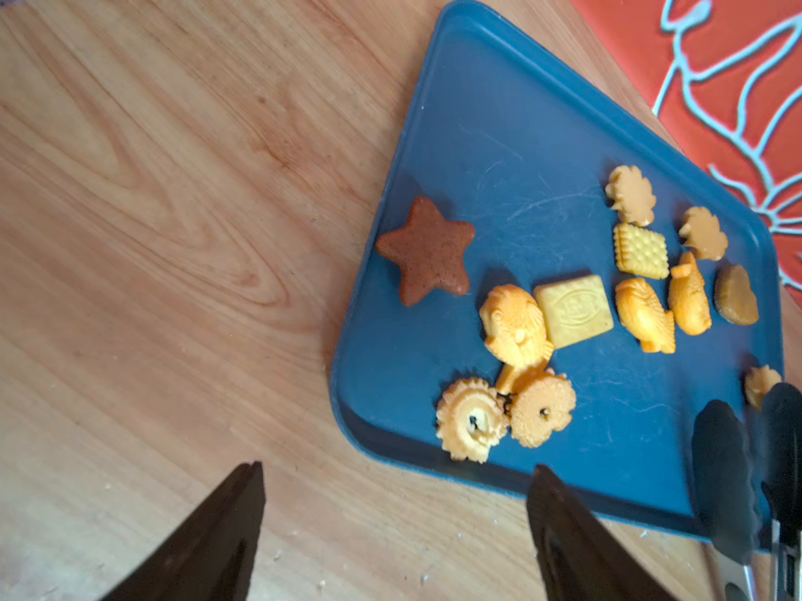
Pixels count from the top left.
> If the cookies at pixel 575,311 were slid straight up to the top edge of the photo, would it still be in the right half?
Yes.
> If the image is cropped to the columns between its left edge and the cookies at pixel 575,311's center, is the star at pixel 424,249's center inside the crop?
Yes.
